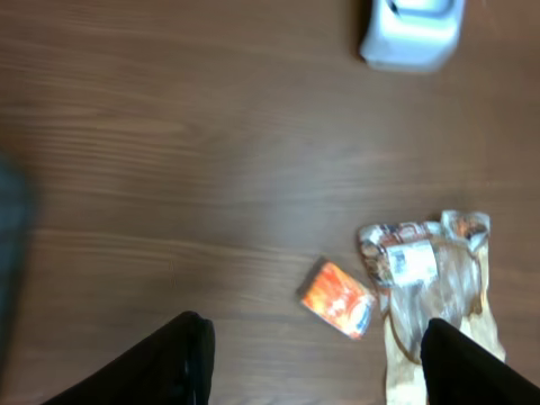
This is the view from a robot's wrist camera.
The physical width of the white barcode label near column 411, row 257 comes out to 2 in.
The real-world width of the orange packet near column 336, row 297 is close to 2 in.
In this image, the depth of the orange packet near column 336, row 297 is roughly 15 in.
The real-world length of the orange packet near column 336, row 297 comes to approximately 3 in.
